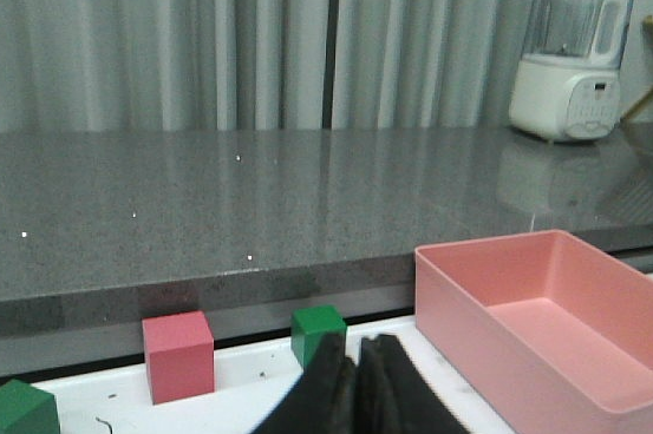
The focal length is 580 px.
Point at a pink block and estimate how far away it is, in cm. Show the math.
Pixel: (177, 340)
Opposite edges: (174, 314), (186, 396)
Size in pixels = sqrt((186 - 174)^2 + (396 - 314)^2) = 83 px
True size: about 8.3 cm
Depth = focal length * true size / size in pixels = 580 * 8.3 / 83 = 58.0 cm
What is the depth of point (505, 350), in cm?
54.6
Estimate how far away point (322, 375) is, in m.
0.10
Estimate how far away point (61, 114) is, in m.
1.08
